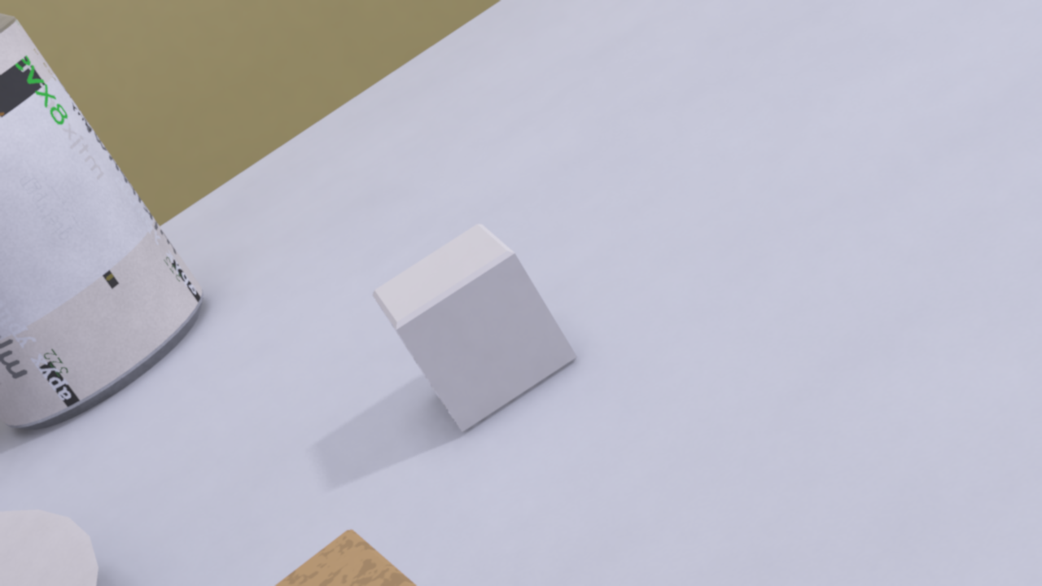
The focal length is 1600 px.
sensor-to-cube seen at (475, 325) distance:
322 millimetres
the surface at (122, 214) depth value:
482 millimetres
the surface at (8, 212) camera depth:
457 millimetres
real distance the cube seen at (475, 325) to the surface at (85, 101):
558 millimetres
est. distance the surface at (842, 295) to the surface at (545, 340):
64 millimetres
